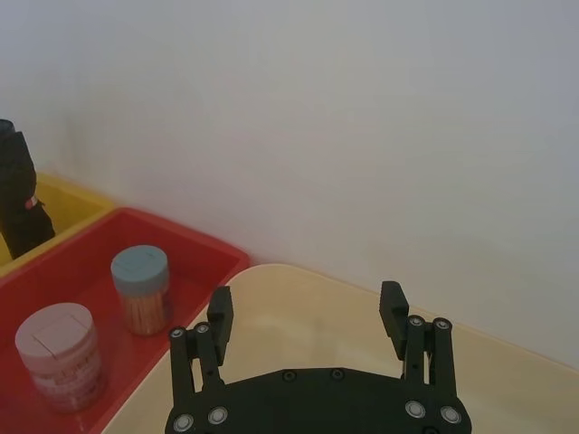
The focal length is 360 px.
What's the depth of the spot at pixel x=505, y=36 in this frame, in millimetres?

221

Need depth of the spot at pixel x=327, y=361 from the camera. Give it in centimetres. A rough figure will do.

36

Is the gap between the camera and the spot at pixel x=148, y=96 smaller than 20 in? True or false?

true

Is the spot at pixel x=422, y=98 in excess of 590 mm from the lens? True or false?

false

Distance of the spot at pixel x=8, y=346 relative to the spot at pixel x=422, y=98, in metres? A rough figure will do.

0.42

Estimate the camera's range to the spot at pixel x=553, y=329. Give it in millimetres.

300

